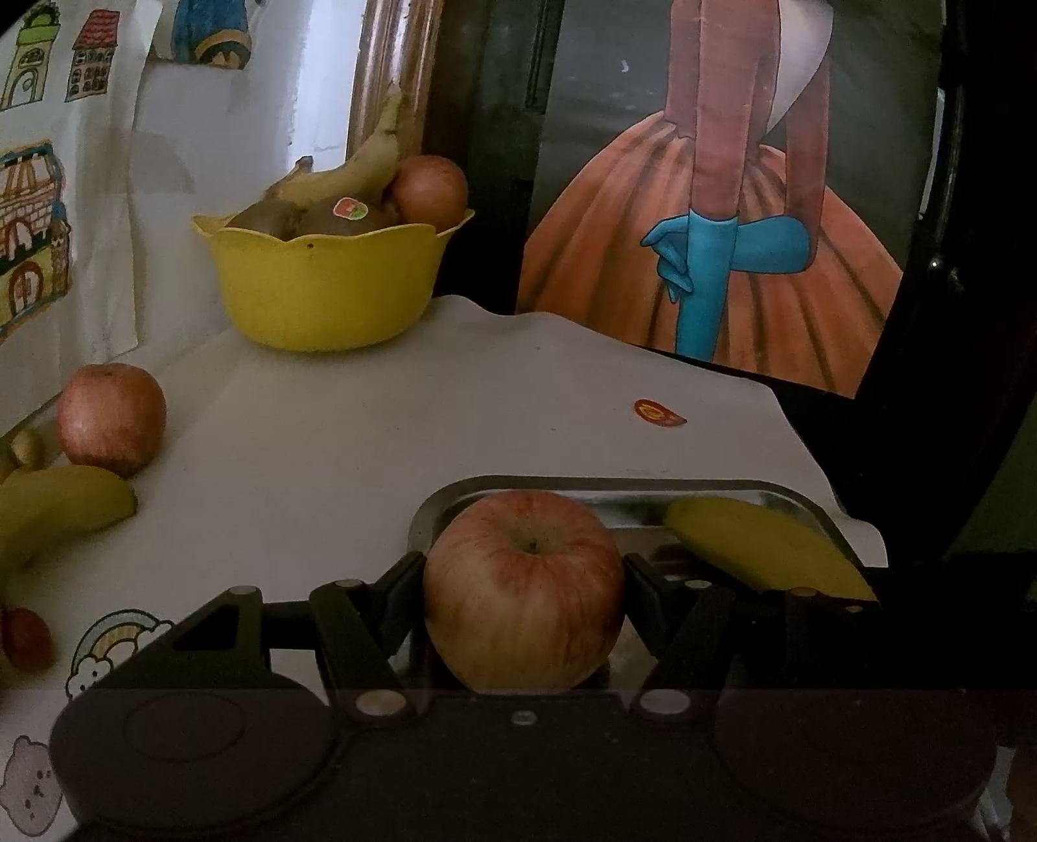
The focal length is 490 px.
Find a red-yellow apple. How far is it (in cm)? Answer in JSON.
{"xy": [524, 589], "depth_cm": 11.7}
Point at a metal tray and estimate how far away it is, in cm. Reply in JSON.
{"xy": [649, 486], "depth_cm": 22.7}
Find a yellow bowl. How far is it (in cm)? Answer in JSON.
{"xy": [325, 285], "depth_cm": 27.3}
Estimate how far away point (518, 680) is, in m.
0.116
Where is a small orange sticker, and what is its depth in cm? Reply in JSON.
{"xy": [657, 413], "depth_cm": 33.3}
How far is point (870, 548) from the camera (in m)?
0.221
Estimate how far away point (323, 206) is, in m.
0.261
